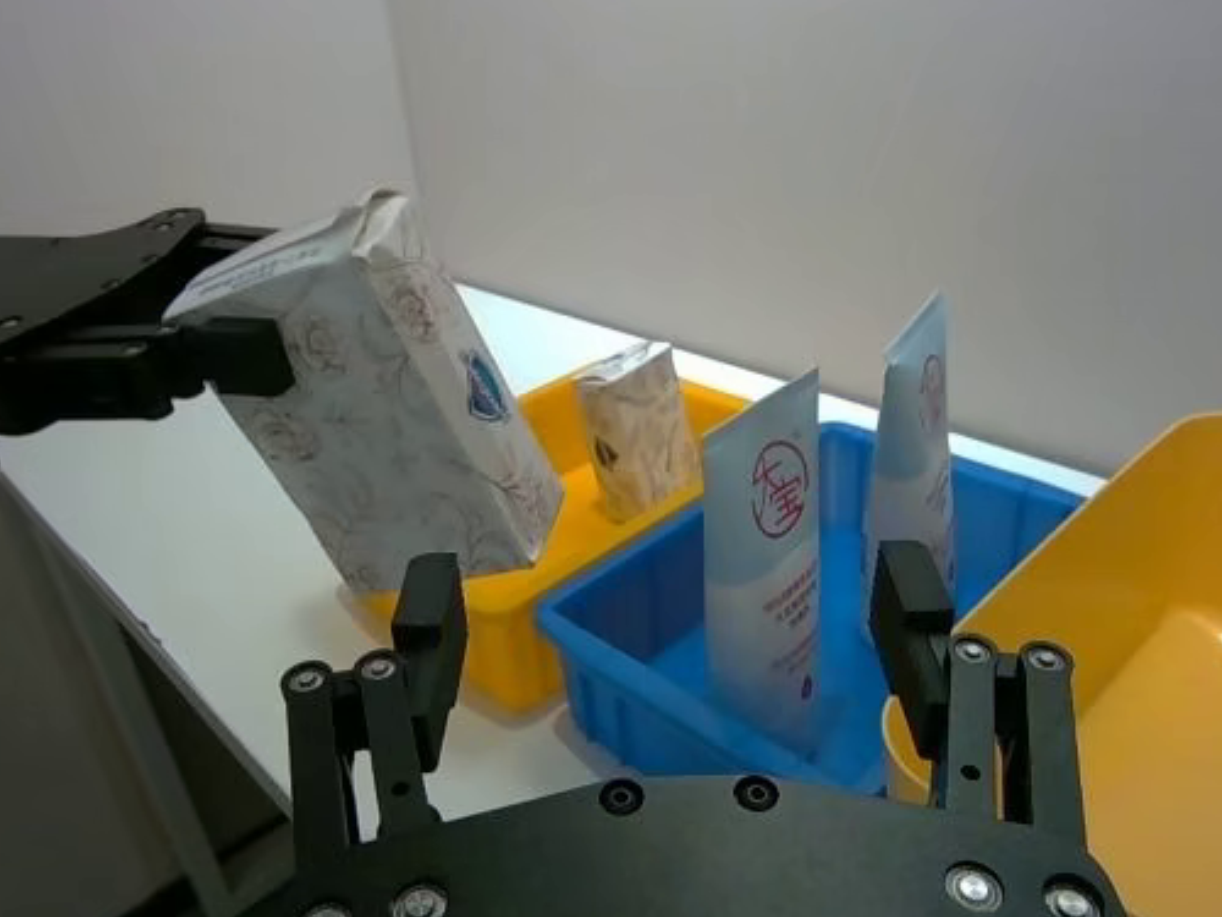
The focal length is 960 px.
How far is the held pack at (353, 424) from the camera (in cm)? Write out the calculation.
Real size ~ 6.9 cm
Edge pixels: (270, 470), (489, 351)
Size in the image = sqrt((489 - 270)**2 + (470 - 351)**2) = 249 px
Depth = focal length * real size / size in the image = 960 * 6.9 / 249 = 26.6 cm
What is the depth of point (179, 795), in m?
1.052
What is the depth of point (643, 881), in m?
0.112
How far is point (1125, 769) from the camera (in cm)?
39.7
